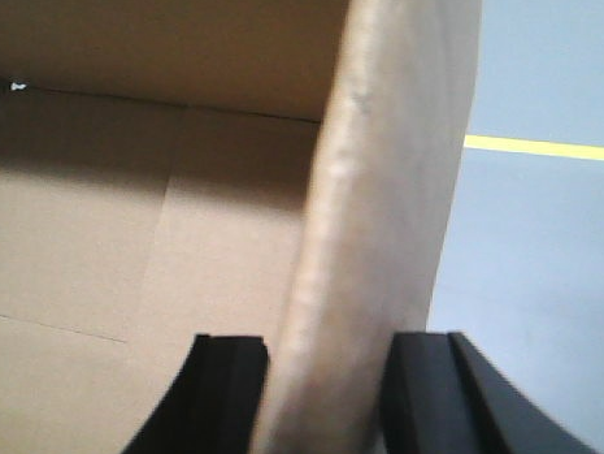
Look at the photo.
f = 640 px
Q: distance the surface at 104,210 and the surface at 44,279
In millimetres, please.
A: That's roughly 49 millimetres.
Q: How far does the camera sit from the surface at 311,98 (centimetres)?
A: Its depth is about 30.9 centimetres.
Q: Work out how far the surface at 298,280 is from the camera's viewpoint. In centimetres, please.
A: It's 8.9 centimetres away.
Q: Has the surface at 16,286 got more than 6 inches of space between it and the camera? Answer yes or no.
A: Yes
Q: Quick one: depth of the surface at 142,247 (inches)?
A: About 13.6 inches.
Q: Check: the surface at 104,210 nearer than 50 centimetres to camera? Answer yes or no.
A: Yes
